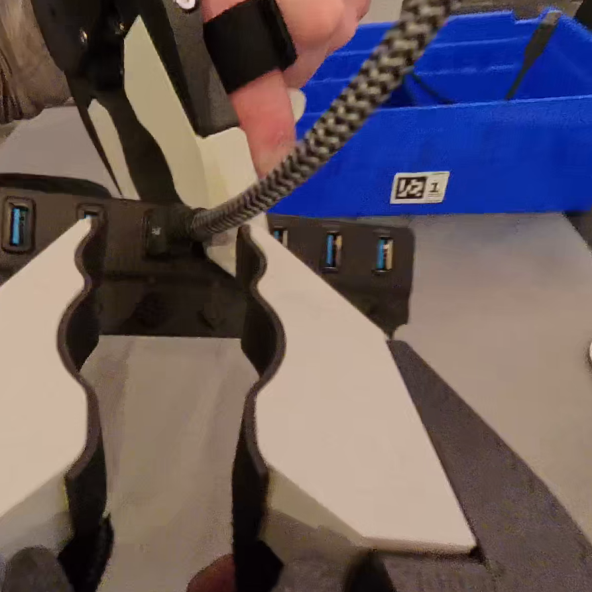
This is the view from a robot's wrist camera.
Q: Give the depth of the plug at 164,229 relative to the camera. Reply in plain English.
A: Looks like 16.4 centimetres.
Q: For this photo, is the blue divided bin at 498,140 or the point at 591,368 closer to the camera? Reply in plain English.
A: The point at 591,368.
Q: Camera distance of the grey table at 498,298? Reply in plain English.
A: It's 41.4 centimetres away.
